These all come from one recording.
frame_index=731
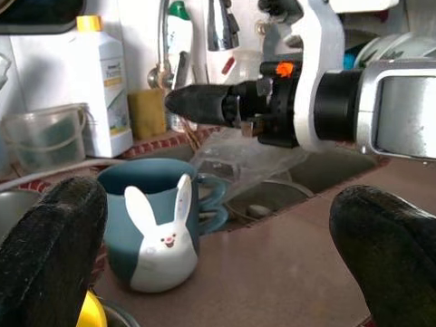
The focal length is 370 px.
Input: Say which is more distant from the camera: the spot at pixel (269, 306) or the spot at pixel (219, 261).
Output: The spot at pixel (219, 261).
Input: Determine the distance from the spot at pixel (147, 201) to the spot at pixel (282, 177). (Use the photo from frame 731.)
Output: 52 cm.
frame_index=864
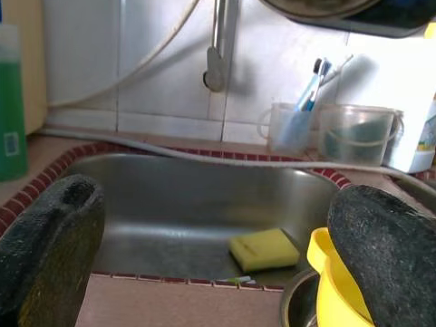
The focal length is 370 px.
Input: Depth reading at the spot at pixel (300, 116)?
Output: 60 cm.
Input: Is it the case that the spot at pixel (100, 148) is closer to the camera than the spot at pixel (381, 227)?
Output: No.
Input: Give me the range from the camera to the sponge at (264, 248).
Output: 58 cm.
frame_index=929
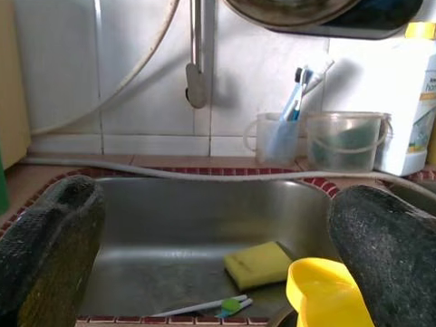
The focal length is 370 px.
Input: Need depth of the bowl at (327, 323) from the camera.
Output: 23 cm.
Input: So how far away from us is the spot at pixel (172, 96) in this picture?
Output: 62 cm.
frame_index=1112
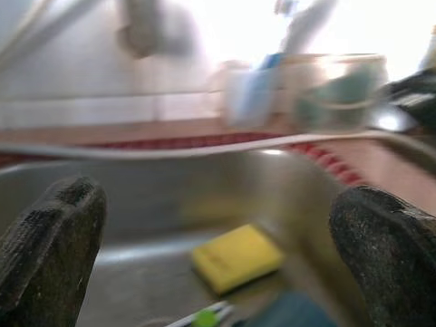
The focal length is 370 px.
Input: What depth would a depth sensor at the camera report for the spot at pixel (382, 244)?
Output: 8 cm.
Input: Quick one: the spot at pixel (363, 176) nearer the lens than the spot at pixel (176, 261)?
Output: Yes.
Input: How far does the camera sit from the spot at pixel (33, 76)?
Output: 43 cm.
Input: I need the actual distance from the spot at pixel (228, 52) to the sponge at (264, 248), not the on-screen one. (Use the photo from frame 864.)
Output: 33 cm.
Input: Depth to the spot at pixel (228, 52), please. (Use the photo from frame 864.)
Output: 62 cm.
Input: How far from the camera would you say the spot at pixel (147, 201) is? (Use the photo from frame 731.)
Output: 26 cm.
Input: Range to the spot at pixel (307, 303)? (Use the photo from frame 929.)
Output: 22 cm.
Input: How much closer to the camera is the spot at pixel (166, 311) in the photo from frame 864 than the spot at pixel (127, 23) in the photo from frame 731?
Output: 43 cm.
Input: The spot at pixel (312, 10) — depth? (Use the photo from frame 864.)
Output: 56 cm.
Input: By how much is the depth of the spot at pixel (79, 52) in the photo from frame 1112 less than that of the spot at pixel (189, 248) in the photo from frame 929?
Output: 18 cm.
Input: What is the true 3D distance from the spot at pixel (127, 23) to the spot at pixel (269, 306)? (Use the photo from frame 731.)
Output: 58 cm.
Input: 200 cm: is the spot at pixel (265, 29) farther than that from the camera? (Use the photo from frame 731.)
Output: No.
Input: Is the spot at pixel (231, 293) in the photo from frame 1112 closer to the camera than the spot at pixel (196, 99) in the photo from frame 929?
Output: Yes.
